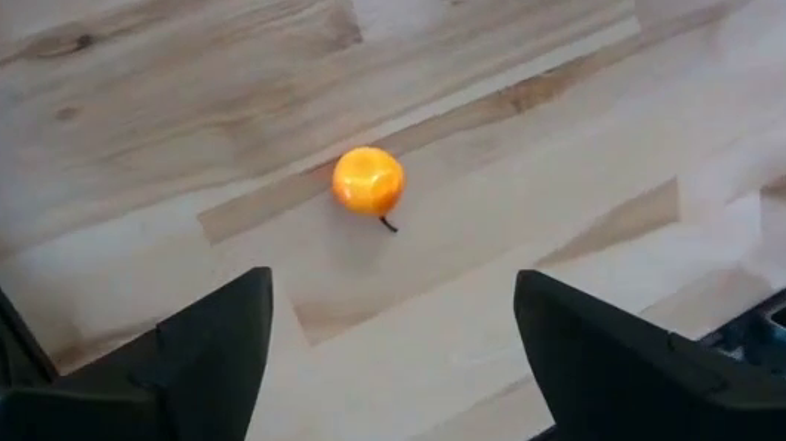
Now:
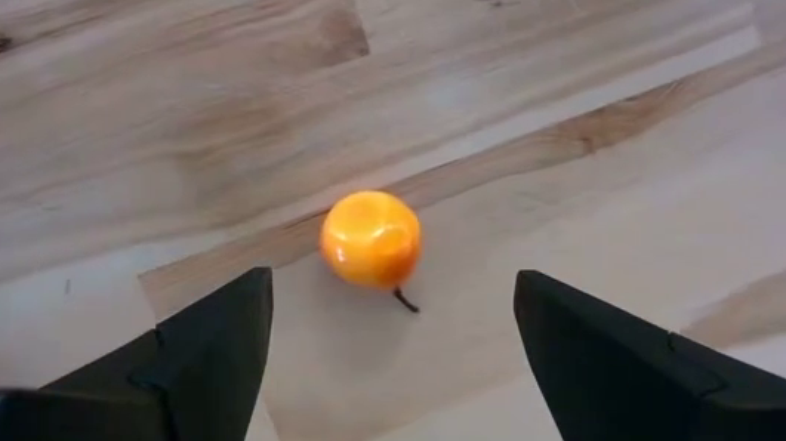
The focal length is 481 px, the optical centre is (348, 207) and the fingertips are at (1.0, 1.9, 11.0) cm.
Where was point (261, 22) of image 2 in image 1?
[282, 20]
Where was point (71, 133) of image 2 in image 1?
[143, 109]
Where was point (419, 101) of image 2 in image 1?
[401, 76]
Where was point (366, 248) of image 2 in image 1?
[367, 190]
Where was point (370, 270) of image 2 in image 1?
[370, 204]
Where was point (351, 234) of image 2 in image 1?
[355, 180]
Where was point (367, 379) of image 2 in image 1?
[363, 279]
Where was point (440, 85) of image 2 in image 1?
[415, 64]
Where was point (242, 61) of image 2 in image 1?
[269, 50]
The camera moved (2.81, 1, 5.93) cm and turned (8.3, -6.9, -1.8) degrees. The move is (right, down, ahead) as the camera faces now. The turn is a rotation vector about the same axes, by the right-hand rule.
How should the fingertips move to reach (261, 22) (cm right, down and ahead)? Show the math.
In image 1: (282, 20)
Lens distortion: small
Corrected for the turn = (282, 20) rotated by (-8.3, 6.9, 1.8) degrees = (347, 97)
Shift in x = 347 - 261 = 86 px
Pixels from centre = 347 - 348 = -1 px
Depth = (focal length * move right - pixels from centre * move ahead) / shift = (481 * 2.81 - (-1) * 5.93) / 86 = (1351.61 - (-5.93)) / 86 = 1357.54 / 86 = 15.8 cm
Right of the camera = (x - centre x) * depth / focal length = (261 - 348) * 15.8 / 481 = -2.9 cm
Down from the camera = (y - centre y) * depth / focal length = (22 - 207) * 15.8 / 481 = -6.1 cm
Offset = (right, down, depth) - fingertips = (-2.9, -6.1, 15.8) - (1.0, 1.9, 11.0) = (-3.9, -8.0, 4.8) cm
Would closing now pinch that exact spot? no
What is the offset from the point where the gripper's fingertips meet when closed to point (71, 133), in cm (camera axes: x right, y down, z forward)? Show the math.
In image 1: (143, 109)
Lens distortion: small
Corrected for the turn = (143, 109) rotated by (-8.3, 6.9, 1.8) degrees = (213, 177)
Shift in x = 213 - 71 = 142 px
Pixels from centre = 213 - 348 = -135 px
Depth = (focal length * move right - pixels from centre * move ahead) / shift = (481 * 2.81 - (-135) * 5.93) / 142 = (1351.61 - (-800.55)) / 142 = 2152.16 / 142 = 15.2 cm
Right of the camera = (x - centre x) * depth / focal length = (71 - 348) * 15.2 / 481 = -8.8 cm
Down from the camera = (y - centre y) * depth / focal length = (133 - 207) * 15.2 / 481 = -2.3 cm
Offset = (right, down, depth) - fingertips = (-8.8, -2.3, 15.2) - (1.0, 1.9, 11.0) = (-9.8, -4.2, 4.2) cm
Would closing now pinch that exact spot? no
